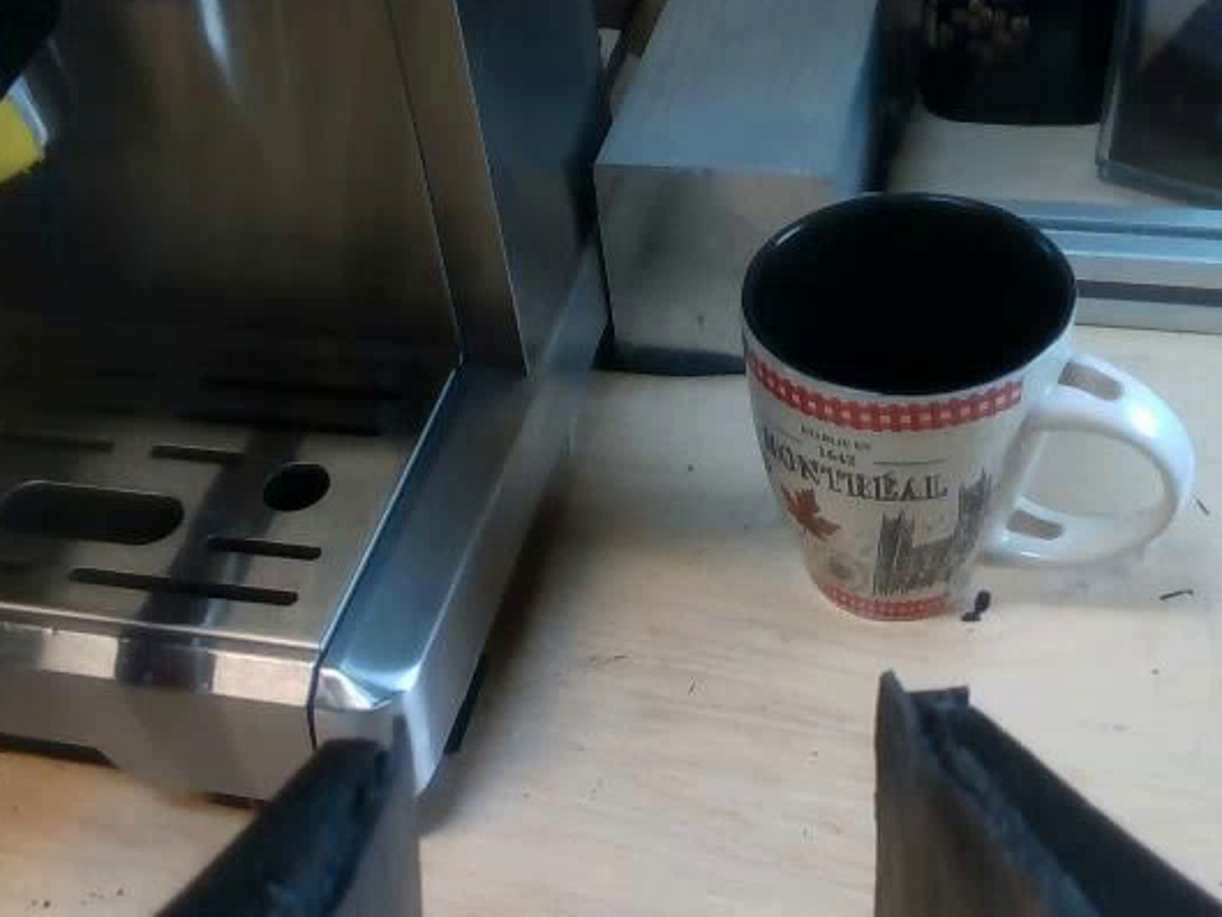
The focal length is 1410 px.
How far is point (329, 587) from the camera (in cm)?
36.9
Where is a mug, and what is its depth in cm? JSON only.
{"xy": [908, 407], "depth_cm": 33.4}
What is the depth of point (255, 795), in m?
0.377
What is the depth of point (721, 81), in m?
0.481
